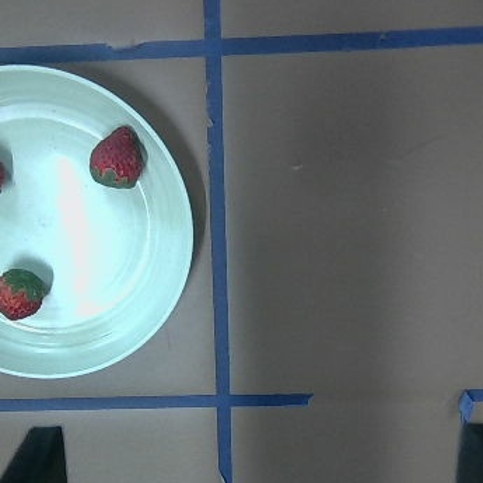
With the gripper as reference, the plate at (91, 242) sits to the left.
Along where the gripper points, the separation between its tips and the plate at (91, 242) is 26.9 centimeters.
